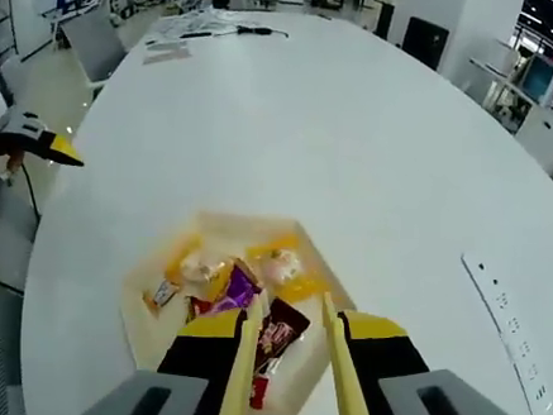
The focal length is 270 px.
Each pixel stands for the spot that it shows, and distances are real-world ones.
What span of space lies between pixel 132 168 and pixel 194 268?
215 millimetres

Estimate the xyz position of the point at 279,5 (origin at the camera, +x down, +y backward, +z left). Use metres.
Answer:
(-4.332, -4.569, 0.028)

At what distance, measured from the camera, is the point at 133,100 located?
495 millimetres

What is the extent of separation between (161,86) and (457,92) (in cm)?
96.5

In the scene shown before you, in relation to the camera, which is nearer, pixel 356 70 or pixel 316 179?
pixel 316 179

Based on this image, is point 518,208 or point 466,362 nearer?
point 466,362

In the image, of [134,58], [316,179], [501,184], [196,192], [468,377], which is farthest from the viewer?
[134,58]

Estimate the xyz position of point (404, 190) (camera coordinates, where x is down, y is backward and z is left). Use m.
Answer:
(-0.025, -0.379, -0.196)

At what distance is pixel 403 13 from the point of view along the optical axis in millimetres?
2214

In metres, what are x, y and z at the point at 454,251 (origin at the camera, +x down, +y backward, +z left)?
(0.064, -0.309, -0.246)

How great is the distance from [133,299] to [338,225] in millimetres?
249

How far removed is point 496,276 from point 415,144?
29.8cm

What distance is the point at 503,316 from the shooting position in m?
0.24

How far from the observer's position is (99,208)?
1.017 feet

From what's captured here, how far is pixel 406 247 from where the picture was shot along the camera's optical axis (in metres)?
0.31

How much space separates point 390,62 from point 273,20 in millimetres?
668

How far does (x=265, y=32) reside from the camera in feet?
2.92

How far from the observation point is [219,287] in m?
0.24

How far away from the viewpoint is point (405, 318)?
249 millimetres

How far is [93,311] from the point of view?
22.3 cm

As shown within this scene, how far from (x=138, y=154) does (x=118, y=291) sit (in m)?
0.23

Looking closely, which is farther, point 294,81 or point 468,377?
point 294,81

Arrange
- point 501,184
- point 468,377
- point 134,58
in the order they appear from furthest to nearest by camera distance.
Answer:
point 134,58, point 501,184, point 468,377
